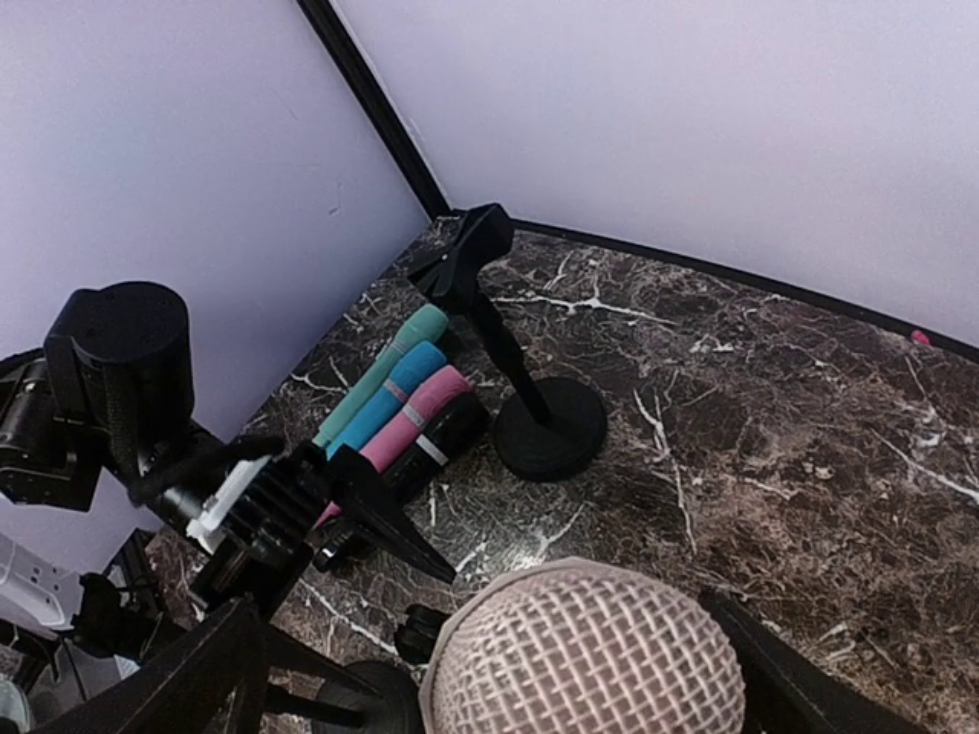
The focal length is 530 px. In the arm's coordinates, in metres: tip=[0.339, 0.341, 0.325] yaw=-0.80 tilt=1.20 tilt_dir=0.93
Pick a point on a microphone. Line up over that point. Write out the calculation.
Microphone: pixel (572, 646)
Going straight down, the gripper lands at: (642, 708)
Error right in the image: about 0.023 m, ignoring height (the point only appears left of the landing spot because of the viewpoint)
Error up in the image: about -0.007 m, ignoring height (the point only appears above the landing spot because of the viewpoint)
Image right, in the arm's axes = (cos(yaw), sin(yaw)) = (cos(-0.80), sin(-0.80)) = (0.697, -0.717)
Image up, in the arm's axes = (-sin(yaw), cos(yaw)) = (0.717, 0.697)
Move = error right * image right + error up * image up = 0.023 * (0.697, -0.717) + (-0.007) * (0.717, 0.697) = (0.011, -0.021) m
New position = tip + move = (0.339, 0.341) + (0.011, -0.021) = (0.350, 0.320) m
Distance to move = sqrt(0.011^2 + (-0.021)^2) = 0.024 m
Lined up before the move (within 0.02 m)? 0.024 >= 0.02, so no
